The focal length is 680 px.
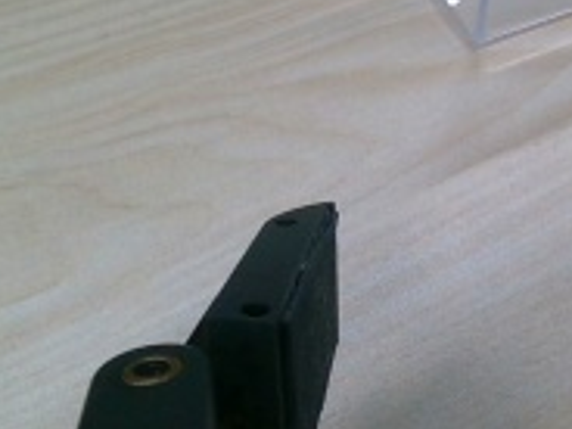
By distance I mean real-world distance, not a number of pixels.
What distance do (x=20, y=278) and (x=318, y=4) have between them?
9.9 centimetres

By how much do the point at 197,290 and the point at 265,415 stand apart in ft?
0.230

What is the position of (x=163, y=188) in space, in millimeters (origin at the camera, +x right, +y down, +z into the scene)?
(-26, -6, 161)

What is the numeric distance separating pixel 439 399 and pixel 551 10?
0.351 ft

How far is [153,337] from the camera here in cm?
14.1

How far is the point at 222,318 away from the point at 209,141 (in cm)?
9.5

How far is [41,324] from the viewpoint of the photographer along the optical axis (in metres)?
0.146

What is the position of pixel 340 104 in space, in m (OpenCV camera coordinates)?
(0.014, -0.027, 0.167)

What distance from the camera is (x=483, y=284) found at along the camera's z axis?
0.442 feet

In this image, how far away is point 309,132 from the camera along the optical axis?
163 mm

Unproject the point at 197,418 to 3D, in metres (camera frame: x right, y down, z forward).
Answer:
(-0.008, 0.019, 0.065)

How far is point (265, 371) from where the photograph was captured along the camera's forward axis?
0.247ft

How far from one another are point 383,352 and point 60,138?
0.303ft

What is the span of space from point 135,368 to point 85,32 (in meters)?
0.136

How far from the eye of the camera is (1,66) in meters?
0.188

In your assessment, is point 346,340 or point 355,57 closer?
point 346,340

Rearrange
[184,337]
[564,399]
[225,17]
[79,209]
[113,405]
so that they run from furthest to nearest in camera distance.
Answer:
[225,17]
[79,209]
[184,337]
[564,399]
[113,405]

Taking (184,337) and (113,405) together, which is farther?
(184,337)

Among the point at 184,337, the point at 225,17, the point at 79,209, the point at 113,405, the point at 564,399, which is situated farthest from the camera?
the point at 225,17

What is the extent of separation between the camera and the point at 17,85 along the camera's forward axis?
0.183 m

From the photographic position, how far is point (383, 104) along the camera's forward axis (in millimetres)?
165

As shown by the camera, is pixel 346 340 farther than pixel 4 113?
No

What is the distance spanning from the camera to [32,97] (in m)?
0.180
